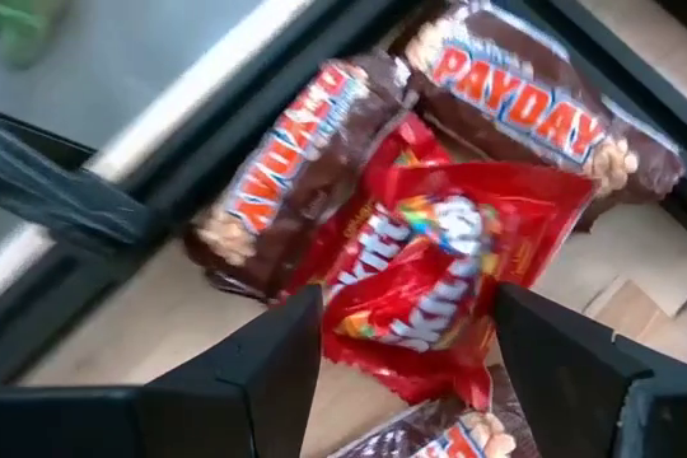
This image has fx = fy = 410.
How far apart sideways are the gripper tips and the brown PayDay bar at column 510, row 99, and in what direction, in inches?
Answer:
1.2 in to the right
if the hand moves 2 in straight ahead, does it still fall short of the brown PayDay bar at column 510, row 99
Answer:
no
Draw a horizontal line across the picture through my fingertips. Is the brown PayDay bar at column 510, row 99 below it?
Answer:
no
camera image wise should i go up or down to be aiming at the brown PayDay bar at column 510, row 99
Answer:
up
